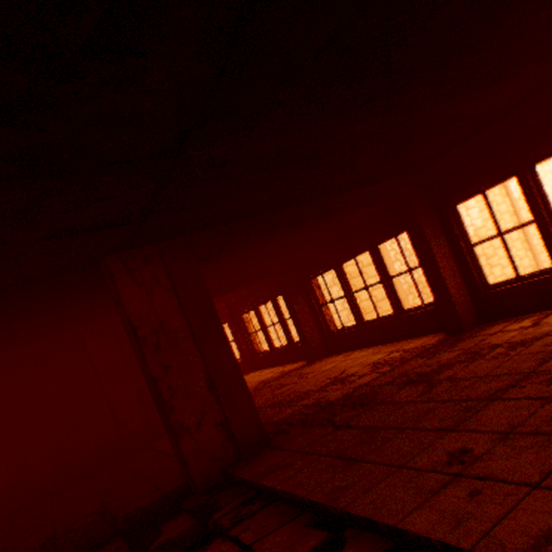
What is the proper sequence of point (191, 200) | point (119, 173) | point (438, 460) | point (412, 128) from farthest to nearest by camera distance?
point (412, 128)
point (191, 200)
point (119, 173)
point (438, 460)

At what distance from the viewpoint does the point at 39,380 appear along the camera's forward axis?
9.32 m

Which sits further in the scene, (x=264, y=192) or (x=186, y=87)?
(x=264, y=192)

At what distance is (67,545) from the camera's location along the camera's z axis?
4.93 m

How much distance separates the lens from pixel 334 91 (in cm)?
341

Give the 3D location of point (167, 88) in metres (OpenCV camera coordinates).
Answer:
(-0.56, -0.99, 2.64)

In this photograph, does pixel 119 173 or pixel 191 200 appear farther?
pixel 191 200

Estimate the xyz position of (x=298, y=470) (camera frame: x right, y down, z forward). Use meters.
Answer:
(0.21, 1.72, 4.13)

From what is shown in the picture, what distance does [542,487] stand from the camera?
226 cm

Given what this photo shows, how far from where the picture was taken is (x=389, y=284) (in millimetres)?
9342

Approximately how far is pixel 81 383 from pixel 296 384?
4180 mm

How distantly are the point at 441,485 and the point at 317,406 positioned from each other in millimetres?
3706

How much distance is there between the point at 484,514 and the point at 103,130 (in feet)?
9.46

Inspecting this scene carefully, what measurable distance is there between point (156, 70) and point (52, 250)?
8.38 ft

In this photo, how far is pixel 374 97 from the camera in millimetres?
3792

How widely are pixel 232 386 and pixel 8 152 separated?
3598mm

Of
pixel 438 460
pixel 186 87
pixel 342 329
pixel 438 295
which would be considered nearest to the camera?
pixel 186 87

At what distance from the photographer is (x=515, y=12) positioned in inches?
127

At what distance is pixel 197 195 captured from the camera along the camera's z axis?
4533 mm

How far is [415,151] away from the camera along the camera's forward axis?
610cm

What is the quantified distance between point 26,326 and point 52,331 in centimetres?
144

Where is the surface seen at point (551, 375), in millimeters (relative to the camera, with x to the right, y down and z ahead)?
(2310, 836, 3749)

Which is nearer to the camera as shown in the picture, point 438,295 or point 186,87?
point 186,87
